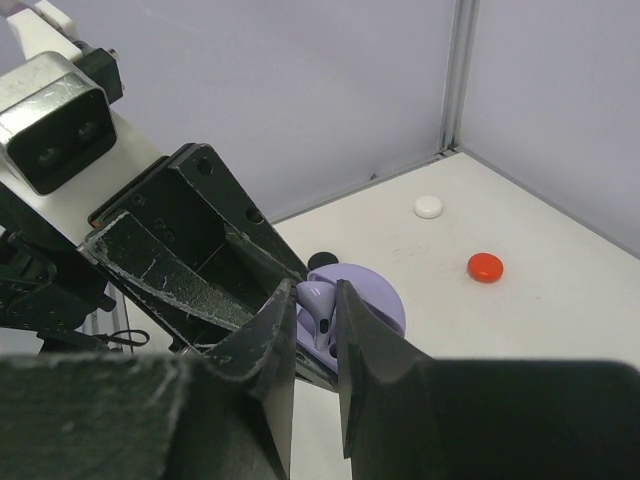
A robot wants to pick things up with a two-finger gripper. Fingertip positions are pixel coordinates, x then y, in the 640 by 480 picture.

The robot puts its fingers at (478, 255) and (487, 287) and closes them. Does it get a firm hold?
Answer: Yes

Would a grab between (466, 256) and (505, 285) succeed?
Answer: Yes

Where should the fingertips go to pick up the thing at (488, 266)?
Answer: [[460, 264], [508, 277]]

